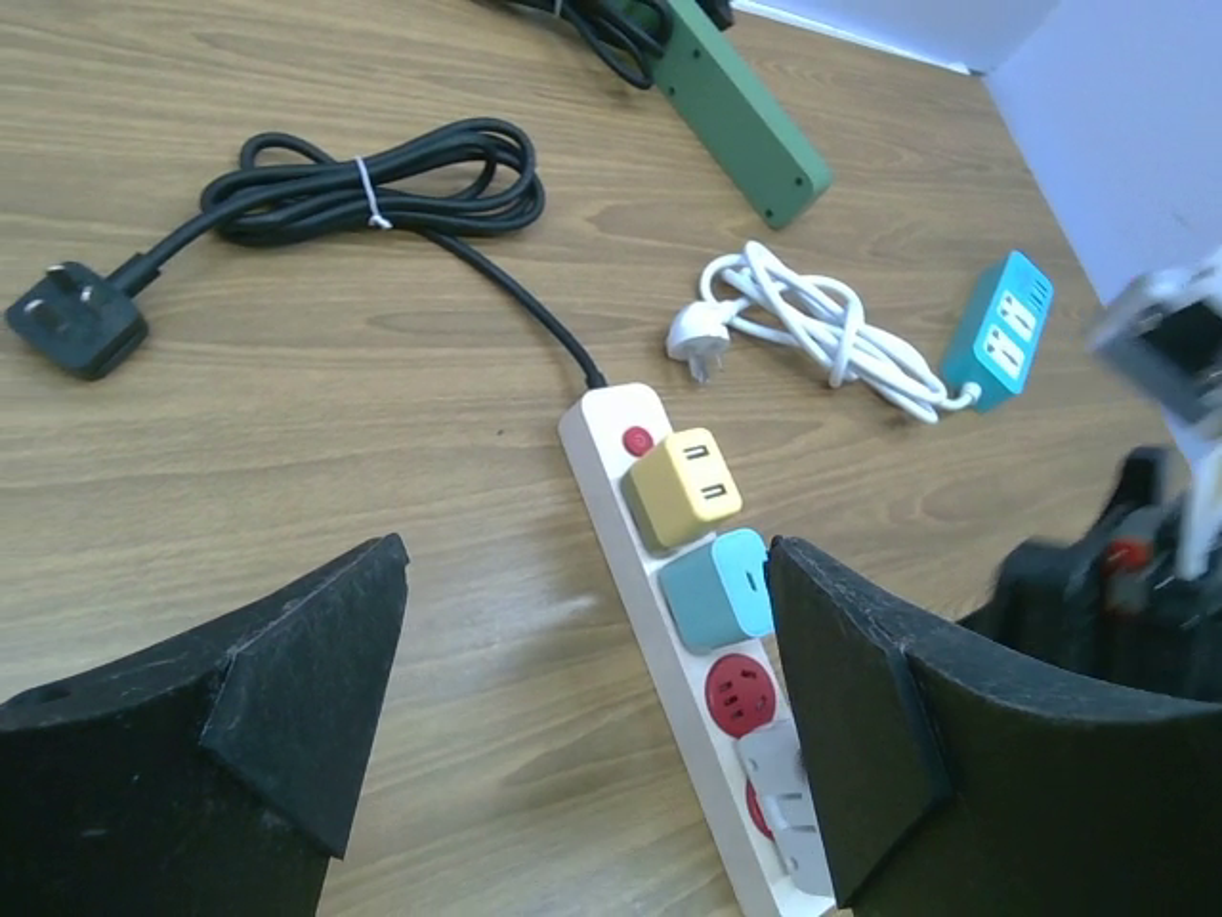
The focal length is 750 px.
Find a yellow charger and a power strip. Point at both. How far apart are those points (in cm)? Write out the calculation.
Yellow charger: at (680, 491), depth: about 30.5 cm
Power strip: at (770, 849), depth: about 31.0 cm
Offset in the image plane: about 15.4 cm
Depth offset = 31.0 - 30.5 = 0.5 cm
Distance = sqrt(offset in the image plane^2 + depth offset^2) = sqrt(15.4^2 + 0.5^2) = 15.4 cm
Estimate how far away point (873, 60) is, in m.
0.70
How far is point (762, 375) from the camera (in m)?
0.46
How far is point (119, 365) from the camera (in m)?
0.29
